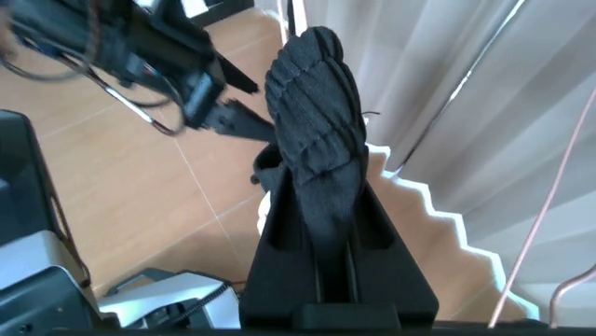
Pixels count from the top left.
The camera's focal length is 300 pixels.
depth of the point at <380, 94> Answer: Approx. 1.350 metres.
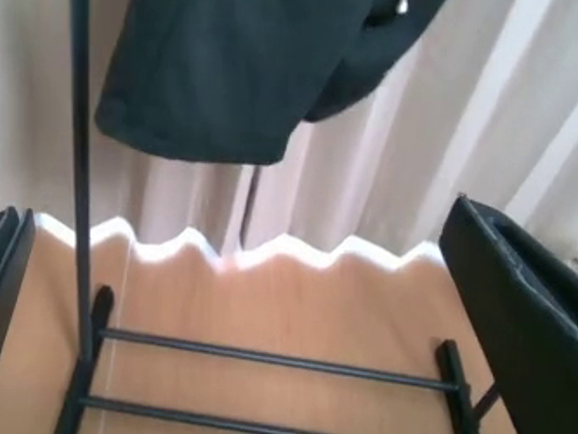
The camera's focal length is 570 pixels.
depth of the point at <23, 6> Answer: Approx. 1.122 metres.
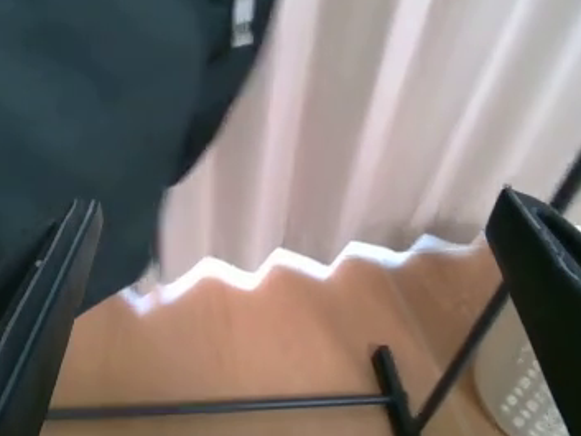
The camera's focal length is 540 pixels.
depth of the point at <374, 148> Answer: Approx. 1.202 metres.
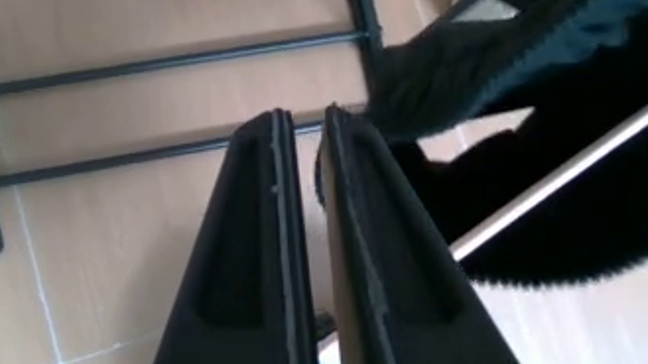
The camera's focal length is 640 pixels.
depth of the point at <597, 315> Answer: Approx. 1.375 metres.
